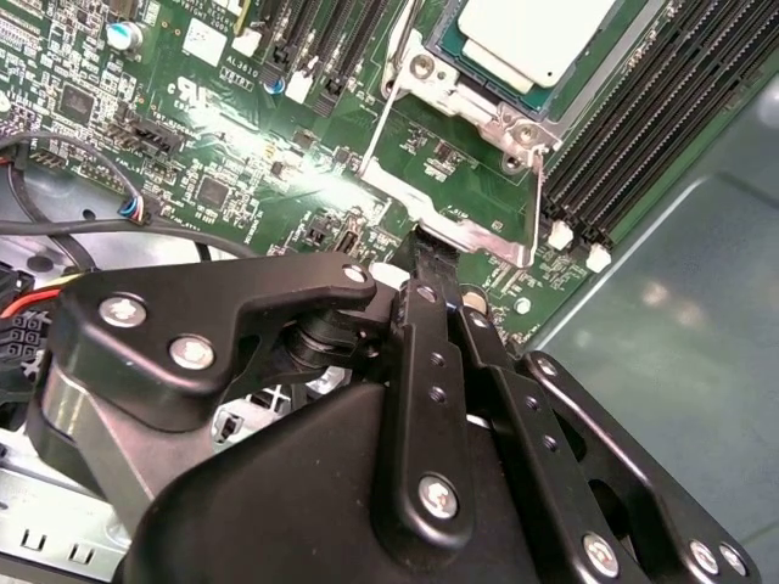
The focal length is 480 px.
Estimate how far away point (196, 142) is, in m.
0.19
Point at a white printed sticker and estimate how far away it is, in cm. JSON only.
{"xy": [203, 43], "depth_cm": 17.3}
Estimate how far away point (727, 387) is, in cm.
23.7
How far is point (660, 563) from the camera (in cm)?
8.0
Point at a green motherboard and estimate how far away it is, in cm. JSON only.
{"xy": [247, 164], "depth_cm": 19.6}
